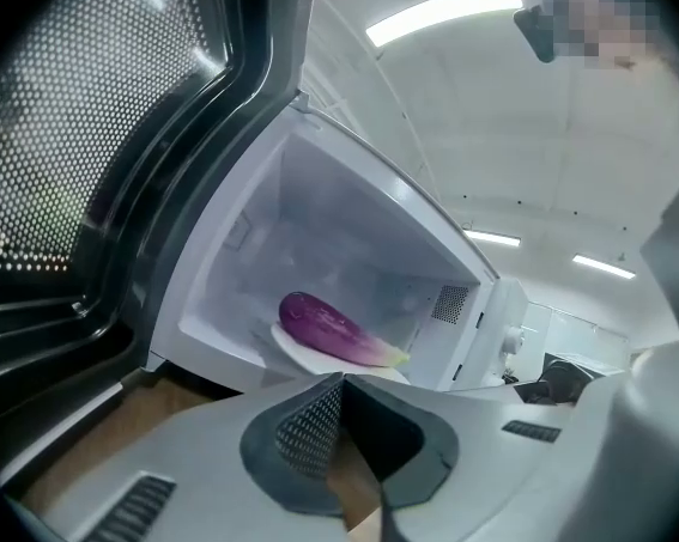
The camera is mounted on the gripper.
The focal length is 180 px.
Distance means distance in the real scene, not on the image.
the spot at [369, 196] to the spot at [472, 174] dist:
361cm
camera depth of the spot at [466, 181]:
268cm
camera range to the spot at [450, 361]:
19cm
farthest of the spot at [377, 121] and the spot at [297, 317]:
the spot at [377, 121]
